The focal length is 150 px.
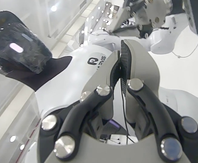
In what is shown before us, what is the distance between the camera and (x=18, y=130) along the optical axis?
4718 mm

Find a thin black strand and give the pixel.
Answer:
(124, 105)

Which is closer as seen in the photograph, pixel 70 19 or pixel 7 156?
pixel 7 156

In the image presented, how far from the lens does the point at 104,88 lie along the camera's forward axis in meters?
0.089

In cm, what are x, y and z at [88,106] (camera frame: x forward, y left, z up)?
(8.2, 0.5, -1.3)

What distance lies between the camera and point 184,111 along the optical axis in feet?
1.693

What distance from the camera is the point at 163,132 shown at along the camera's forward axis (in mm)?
66

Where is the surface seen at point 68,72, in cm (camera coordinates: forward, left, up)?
(46.3, 9.1, 2.8)

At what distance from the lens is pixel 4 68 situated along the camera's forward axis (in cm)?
45.8

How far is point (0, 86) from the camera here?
4.256 meters

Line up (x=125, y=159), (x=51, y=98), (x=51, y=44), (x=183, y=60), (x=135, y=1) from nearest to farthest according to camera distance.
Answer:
(x=125, y=159) < (x=135, y=1) < (x=51, y=98) < (x=183, y=60) < (x=51, y=44)

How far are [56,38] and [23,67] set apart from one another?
5.433m

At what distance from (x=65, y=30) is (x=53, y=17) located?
0.827 m

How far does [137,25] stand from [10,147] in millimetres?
5523

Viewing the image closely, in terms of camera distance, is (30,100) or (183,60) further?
(30,100)

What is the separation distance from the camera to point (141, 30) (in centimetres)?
24.0

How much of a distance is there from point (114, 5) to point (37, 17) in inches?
135.19

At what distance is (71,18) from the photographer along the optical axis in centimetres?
590.3
